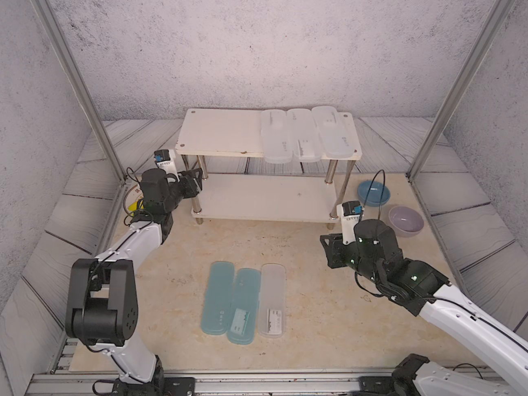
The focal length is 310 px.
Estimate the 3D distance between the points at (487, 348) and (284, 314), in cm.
50.3
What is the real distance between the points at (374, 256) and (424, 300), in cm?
10.4
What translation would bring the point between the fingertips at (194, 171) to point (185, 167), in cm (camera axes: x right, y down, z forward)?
-1.8, -1.0, -3.5
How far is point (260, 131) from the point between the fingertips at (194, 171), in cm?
23.0
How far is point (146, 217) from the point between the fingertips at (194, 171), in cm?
25.4
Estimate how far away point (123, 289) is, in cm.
47.7
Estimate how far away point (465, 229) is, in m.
0.984
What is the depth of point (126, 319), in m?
0.478
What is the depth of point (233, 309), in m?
0.876
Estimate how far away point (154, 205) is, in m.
0.719
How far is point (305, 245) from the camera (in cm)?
102.6
